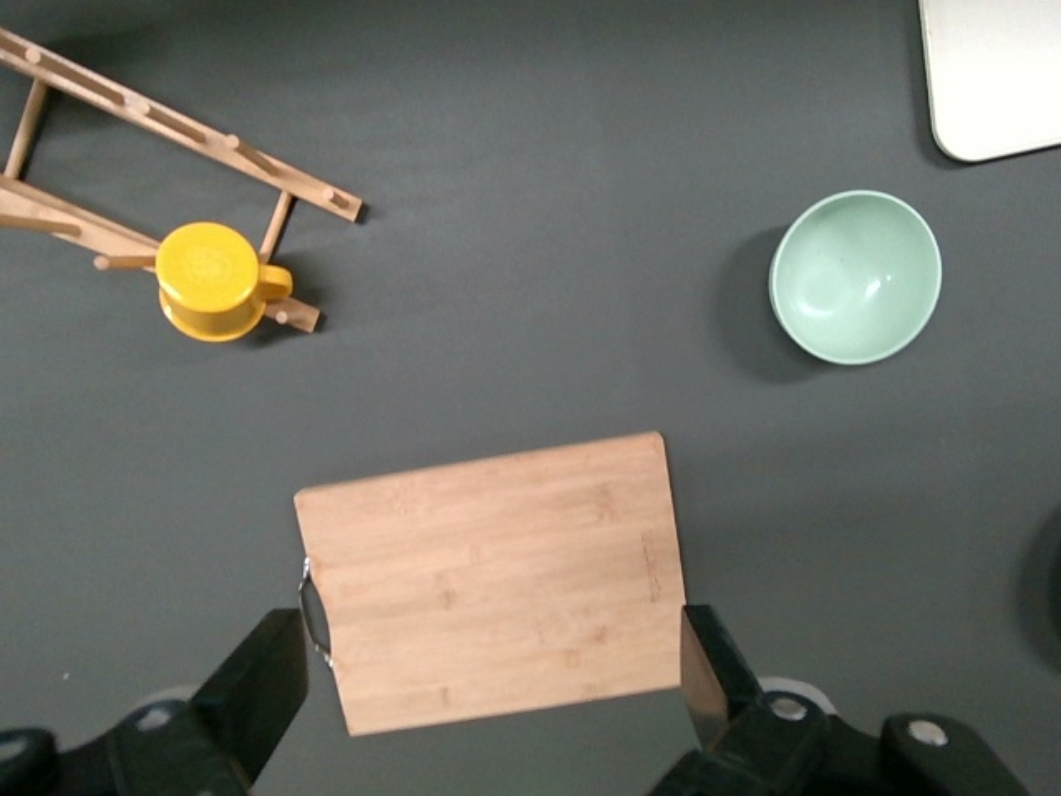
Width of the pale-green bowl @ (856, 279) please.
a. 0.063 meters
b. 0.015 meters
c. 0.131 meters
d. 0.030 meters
c. 0.131 meters
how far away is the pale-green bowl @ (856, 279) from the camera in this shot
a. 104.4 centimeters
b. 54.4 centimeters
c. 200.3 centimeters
b. 54.4 centimeters
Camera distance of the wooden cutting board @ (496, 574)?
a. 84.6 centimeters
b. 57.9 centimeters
b. 57.9 centimeters
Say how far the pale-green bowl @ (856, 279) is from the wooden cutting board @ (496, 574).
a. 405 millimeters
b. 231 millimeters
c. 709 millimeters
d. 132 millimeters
a. 405 millimeters
